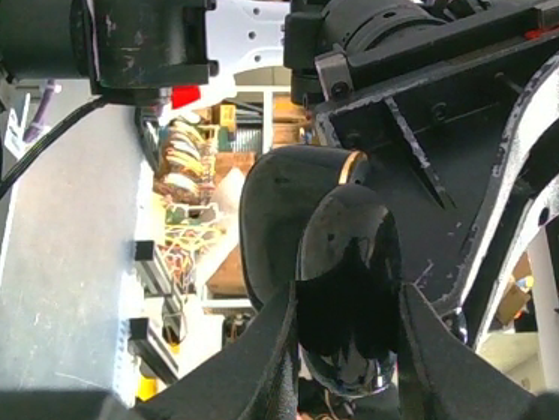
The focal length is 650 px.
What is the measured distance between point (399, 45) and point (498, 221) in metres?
0.076

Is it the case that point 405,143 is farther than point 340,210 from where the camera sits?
Yes

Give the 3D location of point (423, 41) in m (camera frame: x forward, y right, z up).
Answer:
(0.215, 0.049, 0.058)

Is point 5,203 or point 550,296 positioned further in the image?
point 550,296

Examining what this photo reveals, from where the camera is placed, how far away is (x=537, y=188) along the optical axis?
0.681 feet

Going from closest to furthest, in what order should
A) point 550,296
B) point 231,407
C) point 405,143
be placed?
point 231,407, point 405,143, point 550,296

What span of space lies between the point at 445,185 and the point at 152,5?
0.320 meters

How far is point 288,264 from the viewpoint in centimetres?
15.2

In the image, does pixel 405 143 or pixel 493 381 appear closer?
pixel 493 381

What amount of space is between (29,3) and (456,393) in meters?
0.463

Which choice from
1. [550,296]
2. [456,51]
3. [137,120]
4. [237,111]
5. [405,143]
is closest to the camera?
[405,143]

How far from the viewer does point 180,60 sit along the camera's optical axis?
46.1cm

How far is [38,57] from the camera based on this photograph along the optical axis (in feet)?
1.551

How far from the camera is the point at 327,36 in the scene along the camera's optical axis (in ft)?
1.006

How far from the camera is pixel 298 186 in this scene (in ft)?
0.494

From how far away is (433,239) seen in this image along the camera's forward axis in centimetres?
16.8

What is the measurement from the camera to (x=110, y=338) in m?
0.784

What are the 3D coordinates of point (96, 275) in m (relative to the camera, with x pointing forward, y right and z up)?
(0.739, -0.197, -0.072)

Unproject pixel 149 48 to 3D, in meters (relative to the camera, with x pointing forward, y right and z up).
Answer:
(0.450, -0.086, 0.109)

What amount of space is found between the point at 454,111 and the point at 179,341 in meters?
0.968

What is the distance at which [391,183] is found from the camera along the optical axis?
19.1cm

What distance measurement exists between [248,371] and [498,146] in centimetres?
12.9

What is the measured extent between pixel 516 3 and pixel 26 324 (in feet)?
1.527
